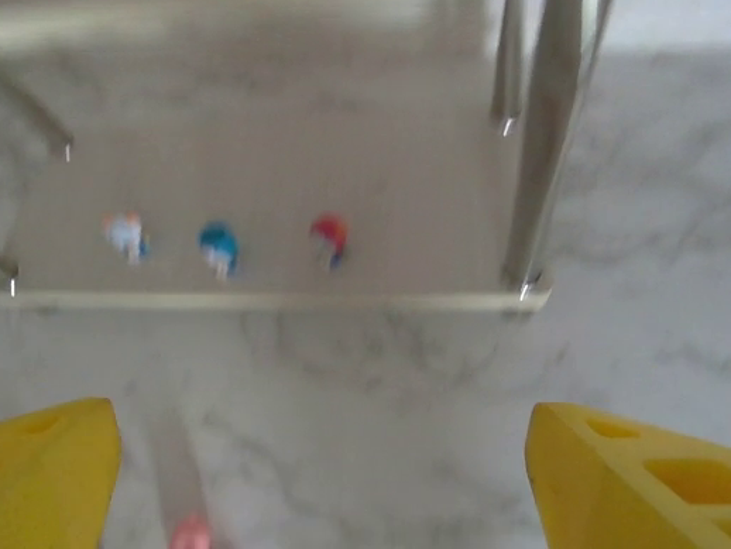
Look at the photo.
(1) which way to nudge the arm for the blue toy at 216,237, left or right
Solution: For the blue toy at 216,237, it's left.
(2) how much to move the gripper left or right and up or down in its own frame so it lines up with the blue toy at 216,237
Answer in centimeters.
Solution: Go 8.5 cm to the left and 12.8 cm down.
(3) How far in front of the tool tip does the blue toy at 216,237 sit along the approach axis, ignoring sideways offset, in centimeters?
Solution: About 32.2 cm, forward only.
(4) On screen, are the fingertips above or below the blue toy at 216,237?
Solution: The fingertips appear below the blue toy at 216,237 in the photo.
